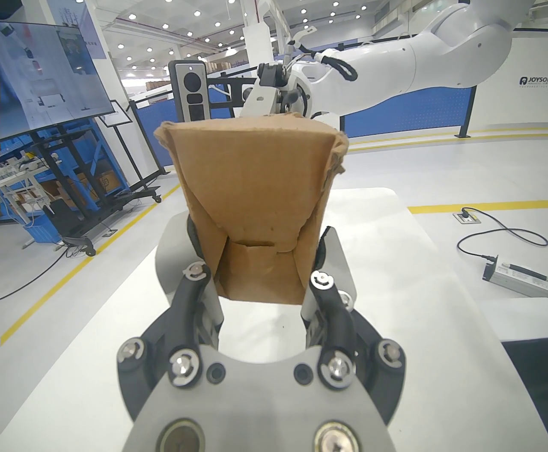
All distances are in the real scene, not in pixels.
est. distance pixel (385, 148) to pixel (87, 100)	329cm
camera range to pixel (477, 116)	231cm
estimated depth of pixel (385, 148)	249cm
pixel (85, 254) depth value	176cm
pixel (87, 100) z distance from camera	184cm
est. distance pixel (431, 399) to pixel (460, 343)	8cm
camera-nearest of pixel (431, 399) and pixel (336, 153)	pixel (336, 153)
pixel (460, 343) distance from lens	23cm
